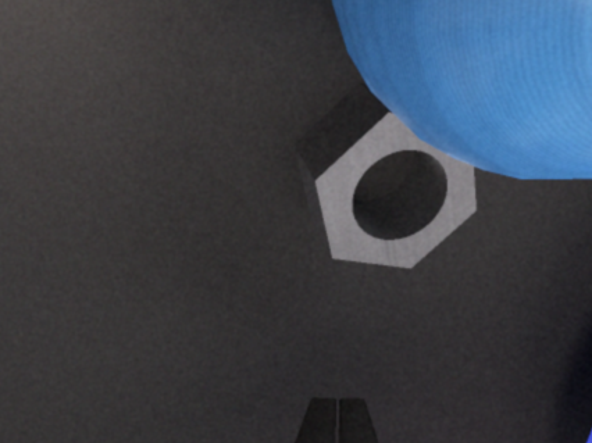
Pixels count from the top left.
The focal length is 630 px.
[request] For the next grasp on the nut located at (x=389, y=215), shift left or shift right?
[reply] right
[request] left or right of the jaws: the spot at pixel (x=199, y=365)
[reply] left
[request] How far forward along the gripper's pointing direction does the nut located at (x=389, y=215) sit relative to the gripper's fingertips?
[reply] about 0.021 m
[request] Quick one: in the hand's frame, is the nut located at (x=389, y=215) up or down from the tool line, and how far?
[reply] 0.040 m up
